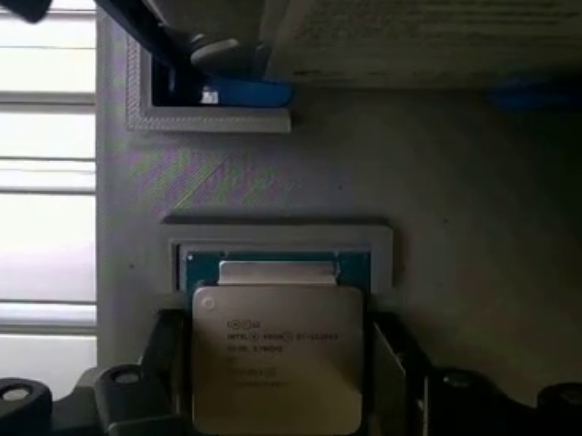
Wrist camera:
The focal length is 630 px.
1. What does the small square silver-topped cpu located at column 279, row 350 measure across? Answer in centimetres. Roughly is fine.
4 centimetres or so.
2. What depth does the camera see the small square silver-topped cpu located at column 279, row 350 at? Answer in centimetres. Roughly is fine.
14 centimetres, roughly.
